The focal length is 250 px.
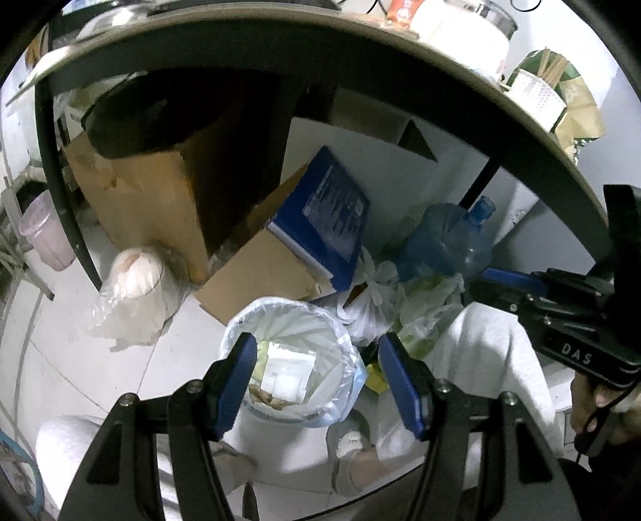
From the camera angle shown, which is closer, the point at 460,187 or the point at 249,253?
the point at 249,253

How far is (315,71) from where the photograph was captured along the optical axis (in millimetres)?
138

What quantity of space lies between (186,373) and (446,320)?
0.669 m

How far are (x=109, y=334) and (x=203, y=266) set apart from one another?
0.332 m

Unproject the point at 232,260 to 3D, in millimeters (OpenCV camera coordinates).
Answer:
(-153, -25, 432)

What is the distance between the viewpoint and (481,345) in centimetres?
28.4

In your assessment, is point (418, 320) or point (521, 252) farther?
point (521, 252)

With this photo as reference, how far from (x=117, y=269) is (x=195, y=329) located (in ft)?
0.947

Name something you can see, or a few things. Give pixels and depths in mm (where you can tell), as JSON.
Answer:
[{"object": "blue box", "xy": [329, 216], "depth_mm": 432}, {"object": "clear bag", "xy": [132, 293]}, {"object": "small bin", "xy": [341, 332], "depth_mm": 455}]

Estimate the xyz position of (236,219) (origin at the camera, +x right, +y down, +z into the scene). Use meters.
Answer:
(-0.241, -0.163, 0.698)

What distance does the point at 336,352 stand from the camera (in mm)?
461

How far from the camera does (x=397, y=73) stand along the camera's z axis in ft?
0.387

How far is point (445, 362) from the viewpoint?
13.08 inches

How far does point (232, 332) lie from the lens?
0.410 meters

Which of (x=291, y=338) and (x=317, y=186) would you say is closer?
(x=317, y=186)

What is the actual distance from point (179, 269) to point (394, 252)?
66.6cm

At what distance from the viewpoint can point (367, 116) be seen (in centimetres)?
70.8

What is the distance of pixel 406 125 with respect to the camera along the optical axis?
70.0 cm
